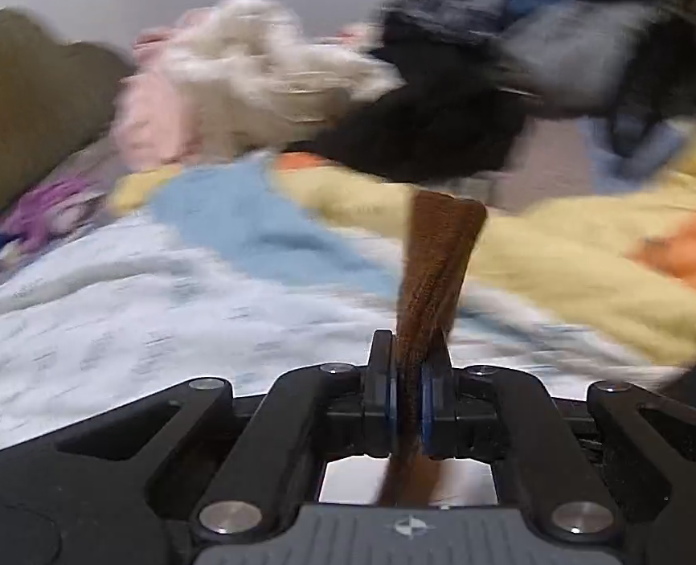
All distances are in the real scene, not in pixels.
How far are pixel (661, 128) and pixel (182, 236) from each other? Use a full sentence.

The estimated distance from pixel (182, 236) to pixel (661, 128) is 0.421 meters.

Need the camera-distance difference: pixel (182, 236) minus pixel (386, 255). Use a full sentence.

The depth offset of pixel (182, 236) relative to pixel (386, 255) is 0.148 meters.

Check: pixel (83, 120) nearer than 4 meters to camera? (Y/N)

Y.

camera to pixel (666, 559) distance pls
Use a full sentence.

Pixel (666, 559) appears at a camera distance of 0.049 meters.

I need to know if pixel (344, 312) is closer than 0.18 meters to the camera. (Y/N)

N.

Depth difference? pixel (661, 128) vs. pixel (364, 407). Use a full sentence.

The depth of pixel (661, 128) exceeds that of pixel (364, 407) by 0.350 meters.

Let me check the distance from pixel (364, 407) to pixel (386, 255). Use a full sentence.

Pixel (386, 255) lies at a distance from pixel (364, 407) of about 0.259 meters.

